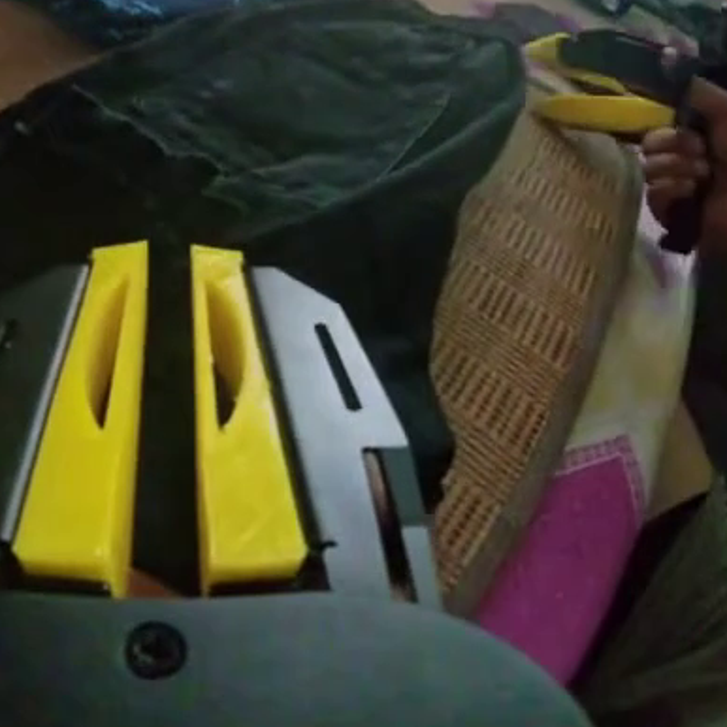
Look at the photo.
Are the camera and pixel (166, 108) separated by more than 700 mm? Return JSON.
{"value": false}
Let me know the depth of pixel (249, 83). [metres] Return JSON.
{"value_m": 0.420}
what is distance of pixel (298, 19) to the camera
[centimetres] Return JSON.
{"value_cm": 48.6}
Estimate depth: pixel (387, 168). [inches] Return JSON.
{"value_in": 15.0}
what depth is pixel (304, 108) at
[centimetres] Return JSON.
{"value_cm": 41.5}
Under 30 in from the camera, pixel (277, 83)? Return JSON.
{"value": true}
